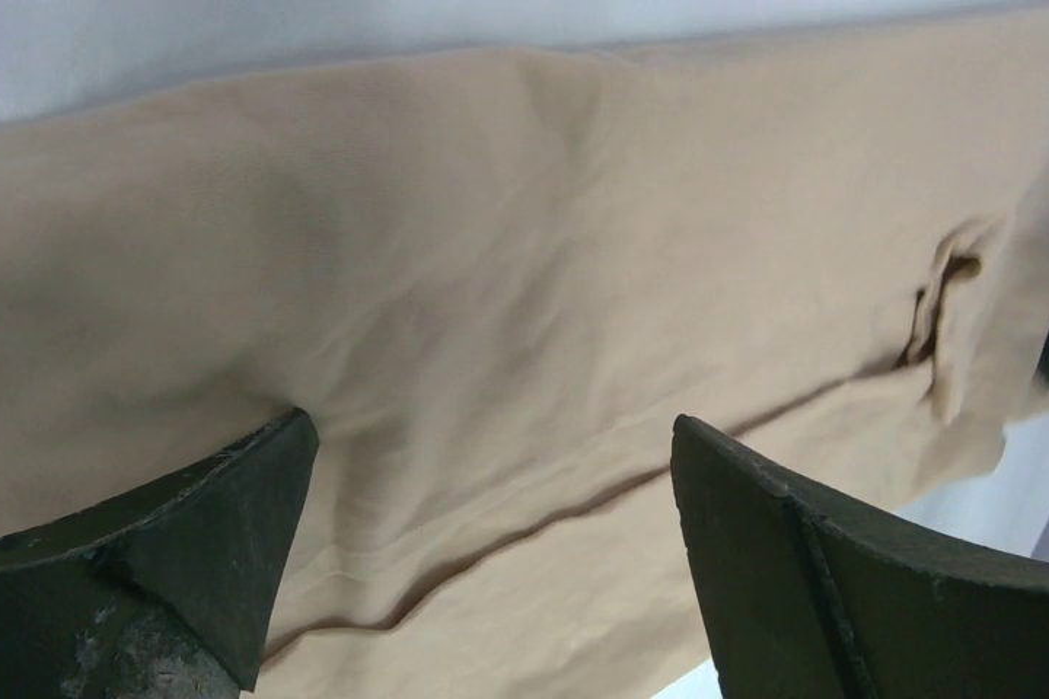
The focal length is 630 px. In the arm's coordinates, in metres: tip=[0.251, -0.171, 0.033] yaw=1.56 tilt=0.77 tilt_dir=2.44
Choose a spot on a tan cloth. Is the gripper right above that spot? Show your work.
Tan cloth: pixel (506, 254)
Spot straight below the gripper: (439, 394)
Error right in the image ~ 0.020 m
Error up in the image ~ 0.036 m
Image right, in the arm's axes = (cos(yaw), sin(yaw)) = (cos(1.56), sin(1.56)) = (0.011, 1.000)
Image up, in the arm's axes = (-sin(yaw), cos(yaw)) = (-1.000, 0.011)
Move = error right * image right + error up * image up = 0.020 * (0.011, 1.000) + 0.036 * (-1.000, 0.011) = (-0.036, 0.020) m
Goal = tip + move = (0.251, -0.171) + (-0.036, 0.020) = (0.215, -0.151) m
Length of the move = sqrt((-0.036)**2 + 0.020**2) = 0.041 m
Lined up (within 0.02 m)? 0.041 >= 0.02, so no
